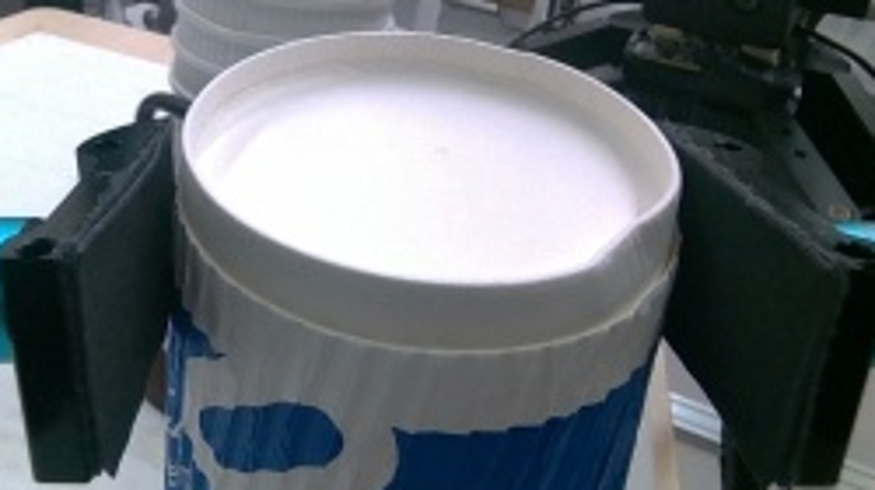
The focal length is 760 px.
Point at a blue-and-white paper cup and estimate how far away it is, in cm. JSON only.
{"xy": [421, 323], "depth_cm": 7.4}
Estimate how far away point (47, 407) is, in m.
0.075
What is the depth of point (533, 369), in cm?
7.6
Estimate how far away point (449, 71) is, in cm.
12.9
